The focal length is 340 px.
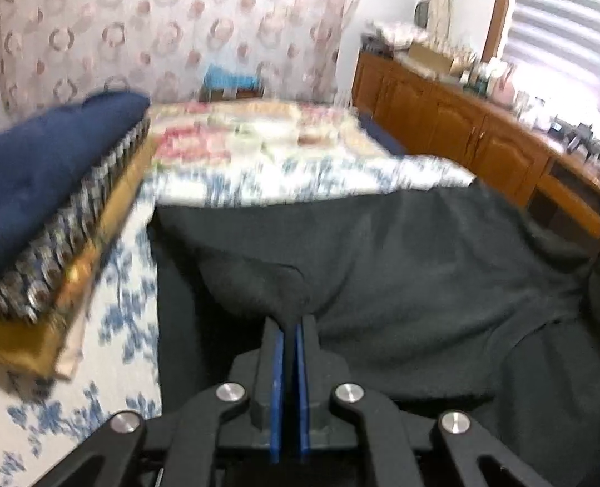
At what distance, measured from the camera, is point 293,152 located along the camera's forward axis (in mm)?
1099

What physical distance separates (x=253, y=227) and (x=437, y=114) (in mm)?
1636

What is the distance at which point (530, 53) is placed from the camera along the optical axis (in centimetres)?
135.6

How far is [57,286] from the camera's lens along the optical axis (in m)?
0.183

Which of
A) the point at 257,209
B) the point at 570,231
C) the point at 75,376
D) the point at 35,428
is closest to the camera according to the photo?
the point at 35,428

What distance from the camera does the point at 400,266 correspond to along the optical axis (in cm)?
29.1

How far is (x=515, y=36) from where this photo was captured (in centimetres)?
140.5

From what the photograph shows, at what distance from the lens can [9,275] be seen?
155 millimetres

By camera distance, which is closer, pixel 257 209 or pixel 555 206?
pixel 257 209

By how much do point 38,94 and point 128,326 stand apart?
2055 mm

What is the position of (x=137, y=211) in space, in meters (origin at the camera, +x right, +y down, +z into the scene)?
(-0.170, -0.033, 0.327)

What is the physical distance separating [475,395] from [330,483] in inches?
4.70

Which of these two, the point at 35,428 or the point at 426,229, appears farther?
the point at 426,229

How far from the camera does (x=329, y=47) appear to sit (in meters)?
1.938

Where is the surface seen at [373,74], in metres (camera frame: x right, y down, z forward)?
(0.492, -1.109, 2.004)

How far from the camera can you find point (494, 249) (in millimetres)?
335

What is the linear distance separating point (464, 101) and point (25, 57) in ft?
7.823

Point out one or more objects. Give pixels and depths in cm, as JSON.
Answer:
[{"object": "black garment", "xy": [407, 267], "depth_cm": 29.1}]
